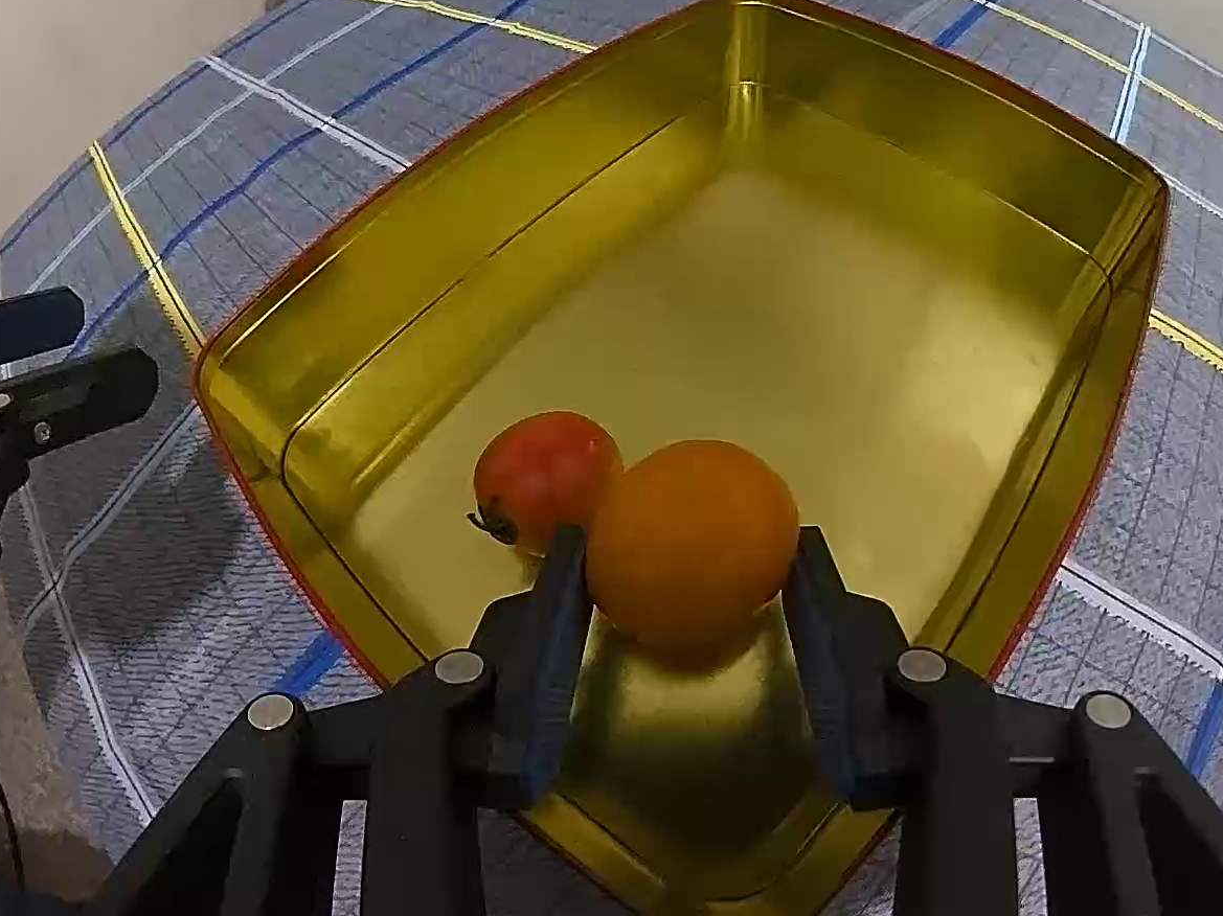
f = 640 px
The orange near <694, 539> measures 0.03 metres across.
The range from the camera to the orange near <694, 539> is 0.10 metres.
